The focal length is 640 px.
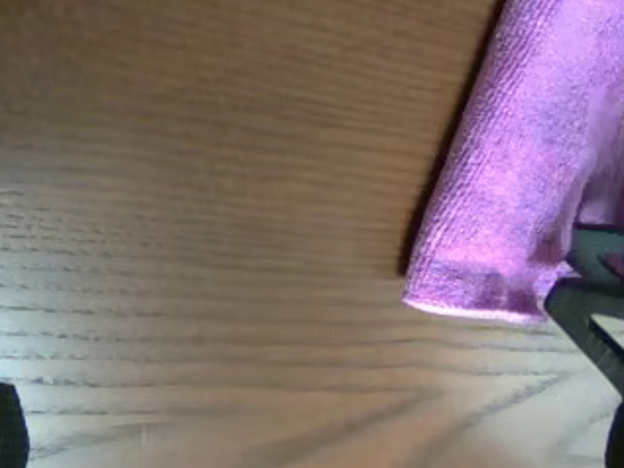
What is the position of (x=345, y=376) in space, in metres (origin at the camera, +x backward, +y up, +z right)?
(-0.245, -0.053, 0.012)

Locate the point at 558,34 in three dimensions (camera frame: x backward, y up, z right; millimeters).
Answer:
(-222, 71, 87)

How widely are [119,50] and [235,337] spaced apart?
0.326 ft

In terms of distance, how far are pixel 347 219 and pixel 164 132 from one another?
0.071m

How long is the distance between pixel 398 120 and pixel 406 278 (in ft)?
0.198

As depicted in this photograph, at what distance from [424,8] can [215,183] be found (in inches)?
3.45

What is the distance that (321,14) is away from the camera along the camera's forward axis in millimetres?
187

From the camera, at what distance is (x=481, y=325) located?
0.883 ft

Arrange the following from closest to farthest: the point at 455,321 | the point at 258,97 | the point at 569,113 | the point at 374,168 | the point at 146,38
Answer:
the point at 146,38 → the point at 258,97 → the point at 374,168 → the point at 569,113 → the point at 455,321

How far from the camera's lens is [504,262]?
24.6 centimetres

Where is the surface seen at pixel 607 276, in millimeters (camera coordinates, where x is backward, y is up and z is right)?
(-249, -16, 114)

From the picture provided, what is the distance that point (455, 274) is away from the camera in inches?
9.41

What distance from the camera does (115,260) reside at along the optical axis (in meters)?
0.186

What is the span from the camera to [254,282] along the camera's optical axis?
0.690ft

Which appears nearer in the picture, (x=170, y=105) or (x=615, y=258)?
(x=170, y=105)

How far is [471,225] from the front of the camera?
0.232m

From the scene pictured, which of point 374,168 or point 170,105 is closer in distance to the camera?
point 170,105

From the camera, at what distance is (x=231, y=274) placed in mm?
205

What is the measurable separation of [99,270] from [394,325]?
0.114 meters

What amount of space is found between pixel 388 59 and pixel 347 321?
0.094 meters

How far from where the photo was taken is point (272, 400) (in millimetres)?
232

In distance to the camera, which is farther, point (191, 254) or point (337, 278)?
point (337, 278)

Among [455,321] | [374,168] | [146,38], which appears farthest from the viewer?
[455,321]
